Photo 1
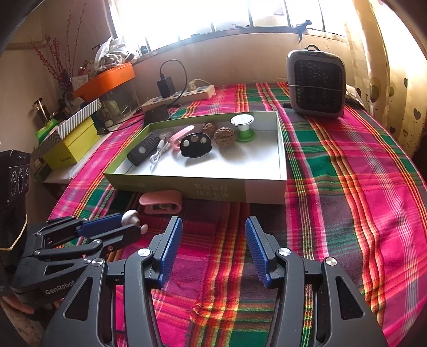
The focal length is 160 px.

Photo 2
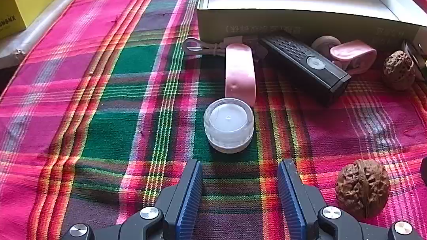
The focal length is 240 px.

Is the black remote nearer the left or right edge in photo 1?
Left.
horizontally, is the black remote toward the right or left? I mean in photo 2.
Right.
